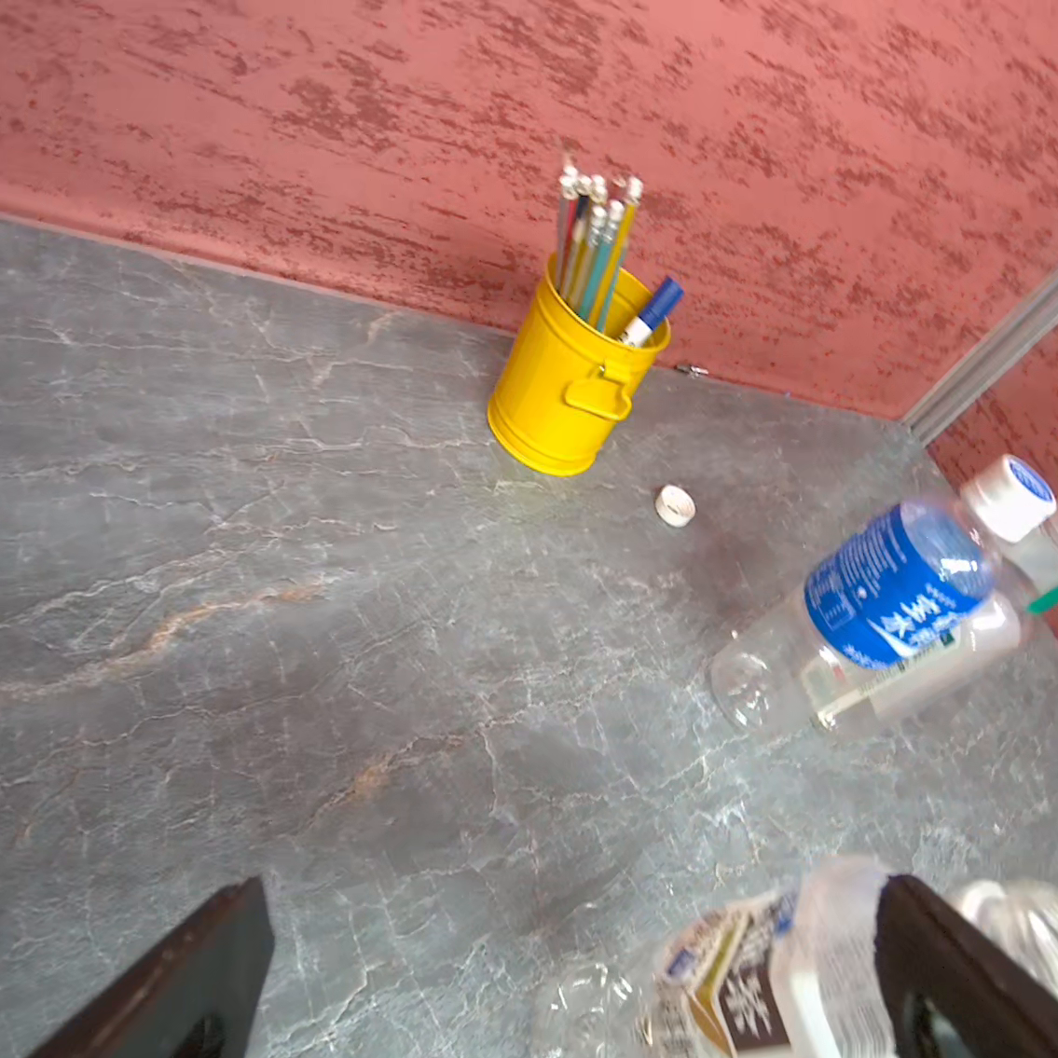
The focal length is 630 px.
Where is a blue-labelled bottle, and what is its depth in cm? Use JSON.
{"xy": [913, 572], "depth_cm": 30.3}
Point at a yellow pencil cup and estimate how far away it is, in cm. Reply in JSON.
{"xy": [570, 378], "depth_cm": 40.7}
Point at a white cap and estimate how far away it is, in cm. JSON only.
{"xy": [1006, 495], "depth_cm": 28.2}
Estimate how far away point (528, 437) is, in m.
0.448
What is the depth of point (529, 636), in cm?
37.8
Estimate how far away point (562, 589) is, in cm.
41.0
